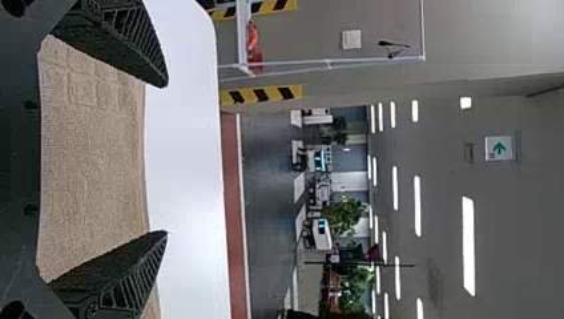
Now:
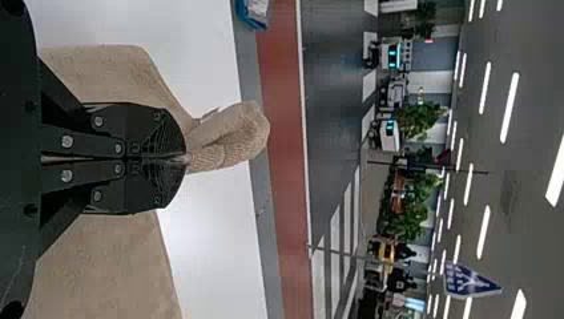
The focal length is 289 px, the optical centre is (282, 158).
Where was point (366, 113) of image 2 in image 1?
[298, 213]
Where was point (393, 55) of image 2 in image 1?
[318, 160]
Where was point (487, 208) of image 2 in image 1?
[419, 301]
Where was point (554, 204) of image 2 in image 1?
[472, 293]
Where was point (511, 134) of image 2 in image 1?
[424, 228]
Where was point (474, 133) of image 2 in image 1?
[393, 227]
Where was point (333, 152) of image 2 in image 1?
[271, 255]
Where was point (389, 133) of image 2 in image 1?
[321, 232]
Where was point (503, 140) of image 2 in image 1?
[419, 233]
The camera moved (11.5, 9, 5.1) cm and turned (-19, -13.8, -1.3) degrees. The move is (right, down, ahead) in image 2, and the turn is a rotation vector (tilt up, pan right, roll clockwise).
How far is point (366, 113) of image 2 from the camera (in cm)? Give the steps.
Match in image 1: (298, 213)
Lens distortion: small
Without the rotation = (298, 213) rotated by (19, 13.8, 1.3) degrees = (370, 117)
Parallax in x = 370 - 366 = 4 px, too small to triangulate
Depth ≈ 690.1 cm
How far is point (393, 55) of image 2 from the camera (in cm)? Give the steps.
Match in image 1: (318, 160)
Lens distortion: small
Without the rotation = (318, 160) rotated by (19, 13.8, 1.3) degrees = (398, 59)
Parallax in x = 398 - 393 = 5 px, too small to triangulate
Depth ≈ 614.2 cm
